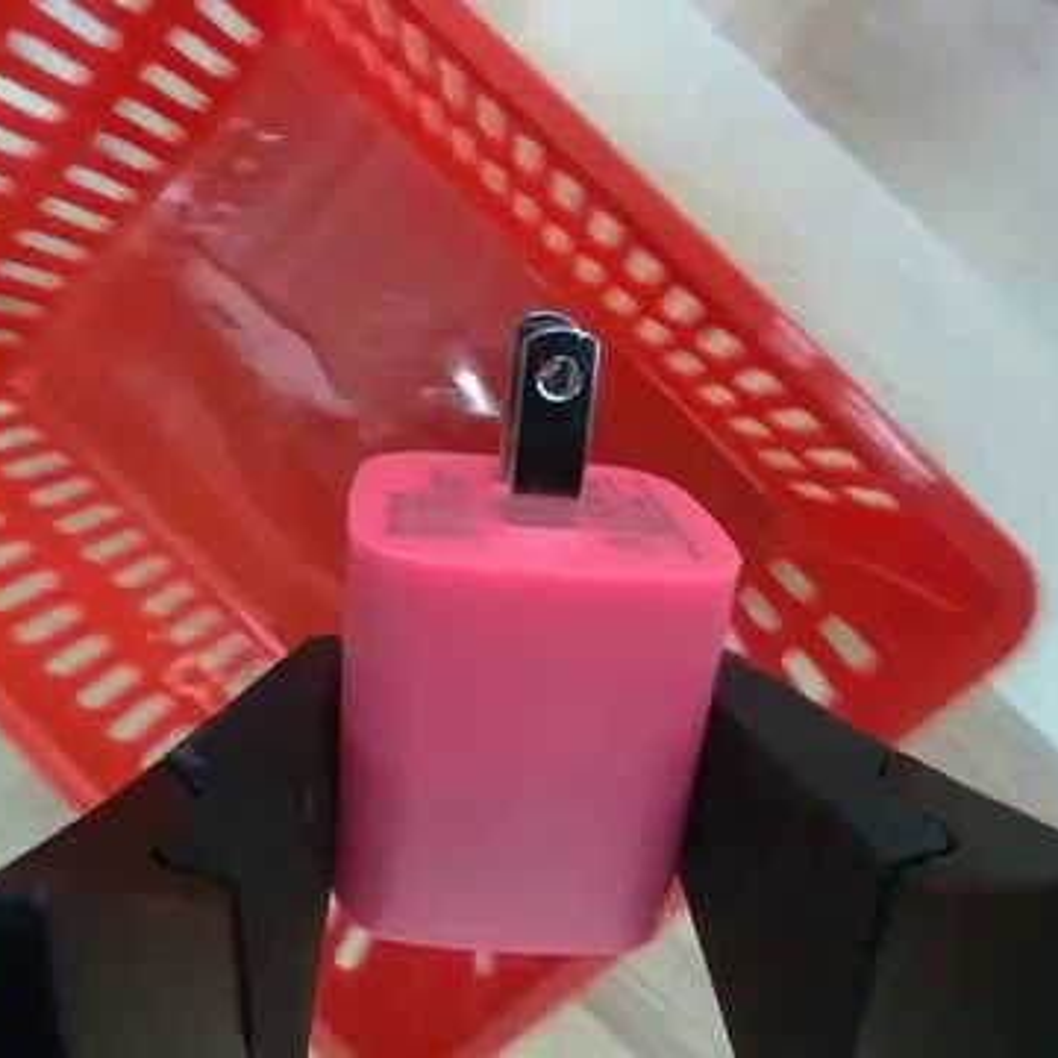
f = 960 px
In the real world, the longest dimension of the pink plastic plug block is about 6.3 centimeters.
The pink plastic plug block has a width of 3.4 centimeters.
The pink plastic plug block is at a depth of 8.6 centimeters.
